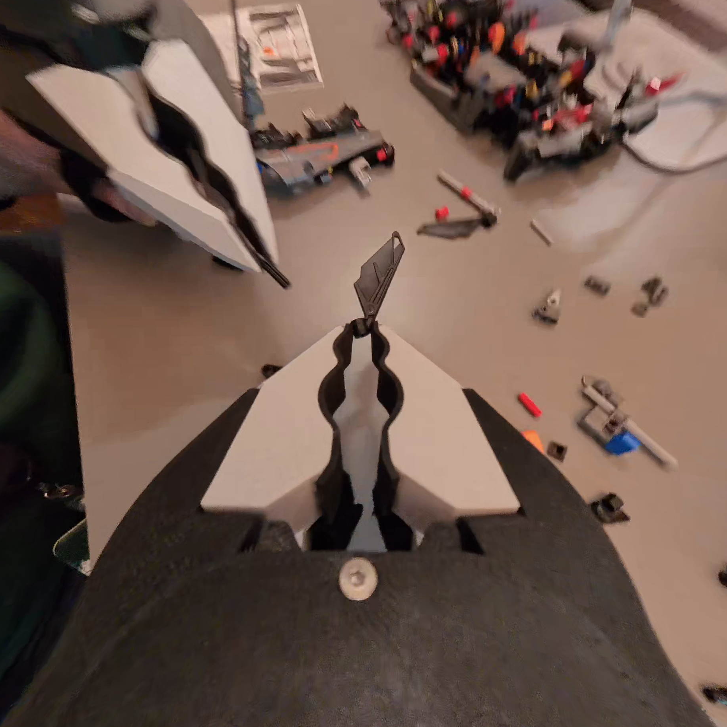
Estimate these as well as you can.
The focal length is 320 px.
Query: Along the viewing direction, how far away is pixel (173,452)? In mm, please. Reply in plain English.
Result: The depth is 180 millimetres.
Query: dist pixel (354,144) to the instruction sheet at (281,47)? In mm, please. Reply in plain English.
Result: ~202 millimetres
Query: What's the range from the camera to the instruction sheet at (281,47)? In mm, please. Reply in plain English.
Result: Around 332 millimetres.
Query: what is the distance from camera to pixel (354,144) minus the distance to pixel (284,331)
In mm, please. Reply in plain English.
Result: Looks like 36 millimetres.
